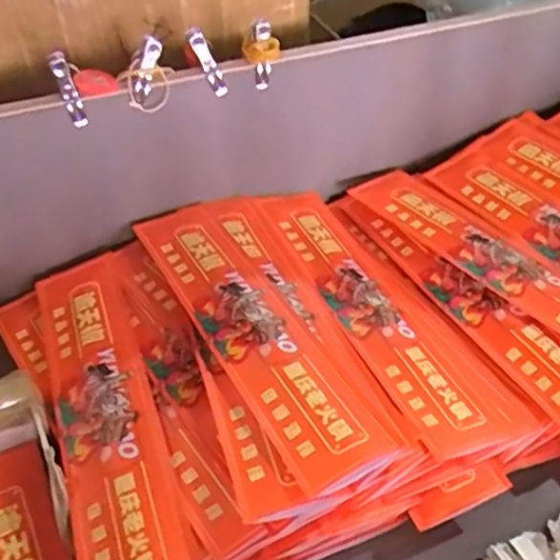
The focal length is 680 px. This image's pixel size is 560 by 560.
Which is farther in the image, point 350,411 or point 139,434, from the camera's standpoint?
point 139,434

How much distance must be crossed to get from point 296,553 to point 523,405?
204 mm

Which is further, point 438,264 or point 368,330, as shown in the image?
point 438,264

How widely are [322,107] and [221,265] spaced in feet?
0.668

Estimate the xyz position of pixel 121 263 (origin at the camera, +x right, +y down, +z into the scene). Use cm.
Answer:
(-15.0, -1.6, 64.4)

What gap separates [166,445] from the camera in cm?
48.7

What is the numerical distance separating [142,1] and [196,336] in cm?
32.6

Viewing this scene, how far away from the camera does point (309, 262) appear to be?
0.617 m

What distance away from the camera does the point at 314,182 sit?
729 millimetres

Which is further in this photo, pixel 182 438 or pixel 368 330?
pixel 368 330

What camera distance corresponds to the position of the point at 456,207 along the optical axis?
2.206 feet

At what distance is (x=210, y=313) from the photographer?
21.43 inches

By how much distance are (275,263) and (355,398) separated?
0.173m

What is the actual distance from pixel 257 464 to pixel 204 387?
0.286ft

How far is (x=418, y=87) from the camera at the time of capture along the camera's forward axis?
699mm

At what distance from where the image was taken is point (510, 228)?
0.648 m

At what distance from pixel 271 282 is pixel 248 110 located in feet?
0.566

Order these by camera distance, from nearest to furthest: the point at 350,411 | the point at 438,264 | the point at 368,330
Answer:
the point at 350,411
the point at 368,330
the point at 438,264

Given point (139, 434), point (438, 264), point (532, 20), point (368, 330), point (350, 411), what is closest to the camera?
point (350, 411)

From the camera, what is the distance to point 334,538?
452mm

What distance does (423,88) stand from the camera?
70.2cm

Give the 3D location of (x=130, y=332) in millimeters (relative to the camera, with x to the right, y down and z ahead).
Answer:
(-127, 45, 578)

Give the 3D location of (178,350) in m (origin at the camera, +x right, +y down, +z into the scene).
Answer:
(-0.081, 0.056, 0.544)
